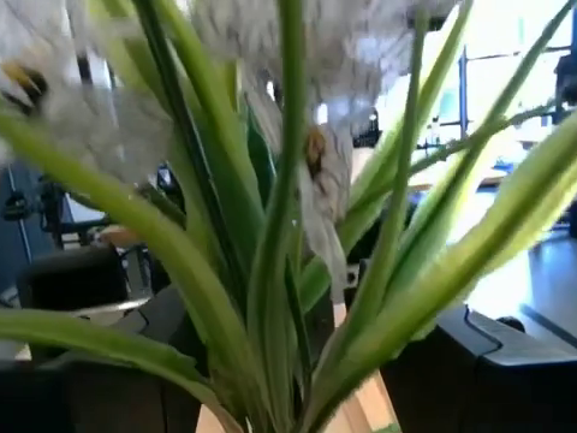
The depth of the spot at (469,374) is six centimetres.
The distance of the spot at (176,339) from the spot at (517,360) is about five centimetres.
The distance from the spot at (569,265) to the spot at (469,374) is three hundred twenty-one centimetres.
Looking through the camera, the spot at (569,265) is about two hundred sixty-nine centimetres away.
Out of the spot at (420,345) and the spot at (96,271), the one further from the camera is the spot at (96,271).
